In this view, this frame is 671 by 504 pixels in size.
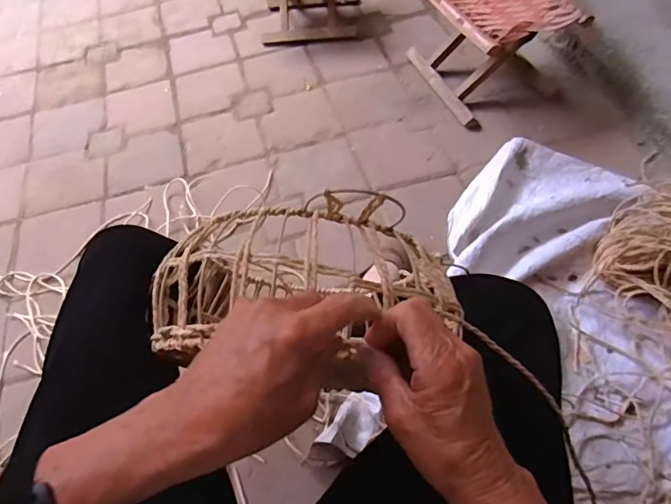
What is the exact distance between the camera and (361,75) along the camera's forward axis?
1352 millimetres

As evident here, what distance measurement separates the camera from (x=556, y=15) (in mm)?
1087

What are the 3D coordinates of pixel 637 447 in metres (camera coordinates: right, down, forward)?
(0.480, 0.308, 0.848)

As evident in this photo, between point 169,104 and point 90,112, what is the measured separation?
0.234m

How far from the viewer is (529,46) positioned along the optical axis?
4.544 ft

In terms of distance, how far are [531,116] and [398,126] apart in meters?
0.330

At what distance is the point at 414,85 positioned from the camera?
4.308 ft

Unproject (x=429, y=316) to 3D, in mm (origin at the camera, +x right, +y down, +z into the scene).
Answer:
(60, 41, 328)

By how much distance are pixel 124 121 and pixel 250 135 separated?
0.373m

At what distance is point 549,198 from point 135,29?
137.4 centimetres

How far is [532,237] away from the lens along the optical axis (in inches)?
41.19

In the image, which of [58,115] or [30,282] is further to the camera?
[58,115]

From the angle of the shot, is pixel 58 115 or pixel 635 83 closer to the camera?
pixel 635 83

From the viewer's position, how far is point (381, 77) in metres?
1.343

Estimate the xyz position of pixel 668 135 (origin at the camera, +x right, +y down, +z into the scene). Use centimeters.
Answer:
(73.9, -26.4, 113.6)

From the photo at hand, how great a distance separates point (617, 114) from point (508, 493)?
3.866ft

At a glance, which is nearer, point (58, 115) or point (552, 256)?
point (552, 256)

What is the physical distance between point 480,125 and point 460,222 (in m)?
0.322

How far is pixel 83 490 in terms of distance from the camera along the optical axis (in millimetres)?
244

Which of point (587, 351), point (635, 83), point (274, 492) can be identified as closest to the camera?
point (274, 492)

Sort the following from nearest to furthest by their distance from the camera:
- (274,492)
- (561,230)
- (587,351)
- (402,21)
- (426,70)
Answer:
(274,492)
(587,351)
(561,230)
(426,70)
(402,21)

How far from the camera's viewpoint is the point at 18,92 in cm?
139.5

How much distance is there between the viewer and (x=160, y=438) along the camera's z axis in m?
0.252
